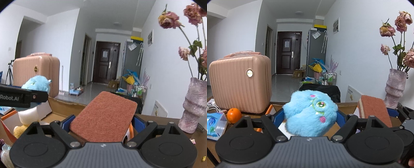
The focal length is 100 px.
Could you check if the pink suitcase at (240, 84) is closer to the camera than 0.2 metres? True or false?
Answer: False
Estimate the camera's range to pixel (304, 28). In meters, please.
Answer: 3.88 metres
Quick one: how much further out is the orange at (234, 115) than the blue plush toy at (310, 113) in meters?
Answer: 0.13 metres
Work out how far the pink suitcase at (240, 84) is from the blue plush toy at (310, 113). In meters, please.
Answer: 0.31 metres
Tell me which of pixel (265, 18) and pixel (370, 69) sits nearer to the lens.
Answer: Pixel (370, 69)
If you measured straight from the orange at (234, 115) to pixel (370, 69) with a ruler, what would you get in meters?
Answer: 1.17 metres
